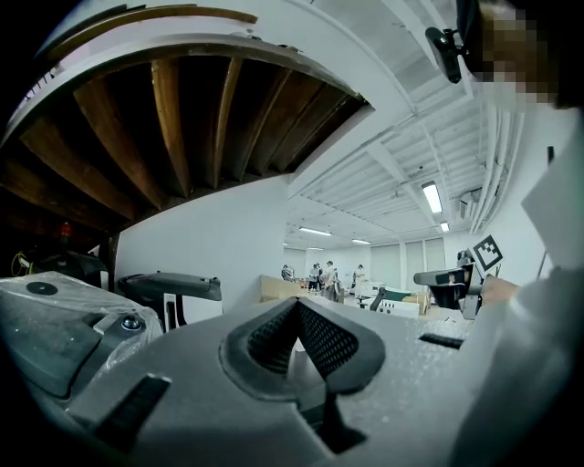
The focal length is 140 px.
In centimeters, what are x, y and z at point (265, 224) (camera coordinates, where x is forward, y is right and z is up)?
(156.4, -33.2, 8.8)

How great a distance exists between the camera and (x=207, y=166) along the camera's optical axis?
0.890 m

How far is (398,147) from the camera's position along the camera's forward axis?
1232 mm

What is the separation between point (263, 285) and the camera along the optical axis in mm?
1363

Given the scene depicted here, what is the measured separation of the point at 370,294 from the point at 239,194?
6075mm

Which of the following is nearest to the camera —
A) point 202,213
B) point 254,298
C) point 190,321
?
point 190,321

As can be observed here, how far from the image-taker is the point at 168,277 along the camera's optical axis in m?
0.717

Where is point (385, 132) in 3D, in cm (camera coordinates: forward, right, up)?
(88.7, 77.5, 84.7)

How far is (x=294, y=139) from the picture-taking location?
1.130 m

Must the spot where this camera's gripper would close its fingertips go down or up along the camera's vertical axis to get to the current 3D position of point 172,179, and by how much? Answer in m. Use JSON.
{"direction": "up", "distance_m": 0.440}

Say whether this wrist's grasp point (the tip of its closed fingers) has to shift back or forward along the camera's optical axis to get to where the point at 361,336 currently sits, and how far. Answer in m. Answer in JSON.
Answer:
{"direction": "back", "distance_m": 0.055}

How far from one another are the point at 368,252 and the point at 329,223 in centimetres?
326.2

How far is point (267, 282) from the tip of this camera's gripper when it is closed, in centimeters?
142.9

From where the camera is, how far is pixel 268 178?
1602 mm

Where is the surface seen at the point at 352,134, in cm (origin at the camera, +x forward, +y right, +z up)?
(98.4, 50.3, 84.2)

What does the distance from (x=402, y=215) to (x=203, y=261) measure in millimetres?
4212

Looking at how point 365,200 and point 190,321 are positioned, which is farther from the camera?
point 365,200

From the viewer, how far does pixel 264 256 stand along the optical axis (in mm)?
1523

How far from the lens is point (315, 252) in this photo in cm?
584.8

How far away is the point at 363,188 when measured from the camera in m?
2.178

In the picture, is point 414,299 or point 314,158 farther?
point 414,299

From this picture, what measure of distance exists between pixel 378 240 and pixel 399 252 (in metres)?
1.186

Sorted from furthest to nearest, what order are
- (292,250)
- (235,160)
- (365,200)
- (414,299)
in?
(292,250), (414,299), (365,200), (235,160)

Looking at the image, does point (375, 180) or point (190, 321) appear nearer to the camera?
point (190, 321)

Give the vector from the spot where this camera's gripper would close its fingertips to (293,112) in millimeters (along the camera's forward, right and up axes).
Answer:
(638, -12, 854)

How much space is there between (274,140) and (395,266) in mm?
6429

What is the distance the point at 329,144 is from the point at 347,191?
1295 millimetres
